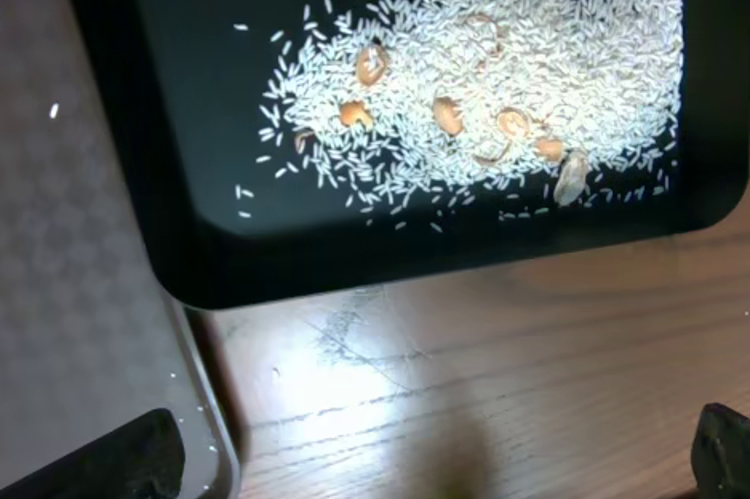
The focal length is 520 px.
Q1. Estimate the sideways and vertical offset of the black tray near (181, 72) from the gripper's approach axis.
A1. It's 115 millimeters to the left and 52 millimeters up in the gripper's frame.

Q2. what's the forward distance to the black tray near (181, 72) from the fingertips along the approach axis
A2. That'd be 181 millimeters.

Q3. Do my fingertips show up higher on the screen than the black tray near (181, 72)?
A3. No.

